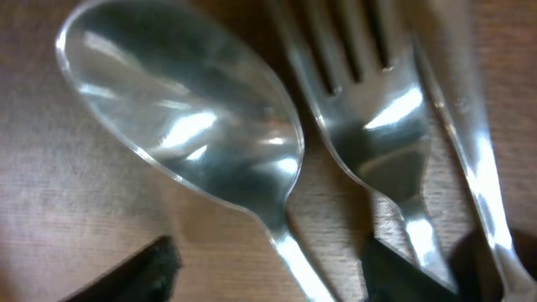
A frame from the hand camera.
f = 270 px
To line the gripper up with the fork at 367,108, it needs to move 27mm right.
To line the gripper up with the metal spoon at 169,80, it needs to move 26mm left.
